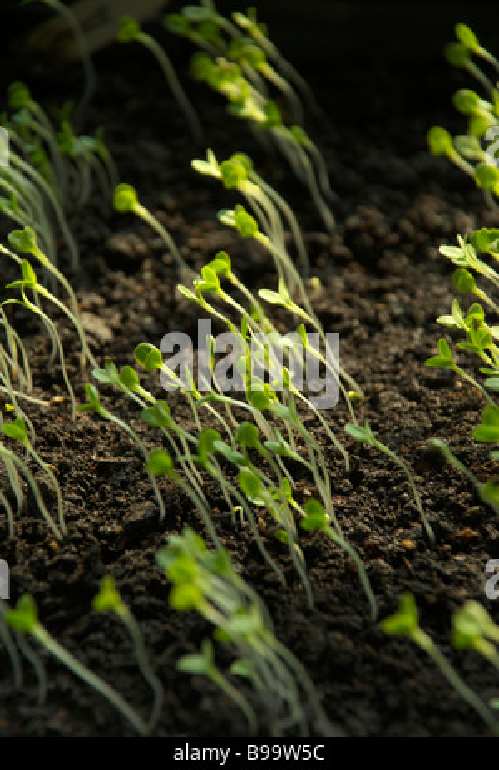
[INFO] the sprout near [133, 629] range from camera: 31.7 centimetres.
